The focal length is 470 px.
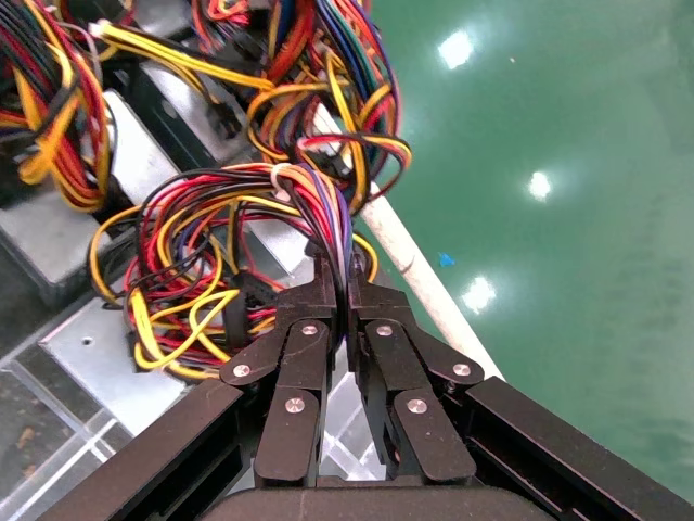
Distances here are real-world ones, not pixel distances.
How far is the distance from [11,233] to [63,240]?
2.1 centimetres

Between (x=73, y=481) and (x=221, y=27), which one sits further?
(x=73, y=481)

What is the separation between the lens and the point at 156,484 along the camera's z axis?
0.073 metres

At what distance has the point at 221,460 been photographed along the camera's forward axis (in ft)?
0.295

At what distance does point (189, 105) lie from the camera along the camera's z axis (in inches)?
9.90

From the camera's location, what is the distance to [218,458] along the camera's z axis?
0.295ft

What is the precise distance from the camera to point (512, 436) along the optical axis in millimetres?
89

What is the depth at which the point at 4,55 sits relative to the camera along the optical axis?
156mm

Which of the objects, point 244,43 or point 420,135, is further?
point 420,135

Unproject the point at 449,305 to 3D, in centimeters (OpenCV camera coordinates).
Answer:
(9.3, 4.1, 44.3)

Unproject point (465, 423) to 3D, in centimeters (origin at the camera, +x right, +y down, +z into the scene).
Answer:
(2.4, 3.4, 10.0)

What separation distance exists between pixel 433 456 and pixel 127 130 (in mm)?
216

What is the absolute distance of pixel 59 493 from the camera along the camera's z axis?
311 mm

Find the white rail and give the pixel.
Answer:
[413, 282]

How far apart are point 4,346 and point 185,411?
300 millimetres

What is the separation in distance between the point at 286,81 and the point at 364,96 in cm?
6.0

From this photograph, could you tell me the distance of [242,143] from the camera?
0.866 ft

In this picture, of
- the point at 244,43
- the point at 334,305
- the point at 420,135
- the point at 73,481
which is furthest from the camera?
the point at 420,135
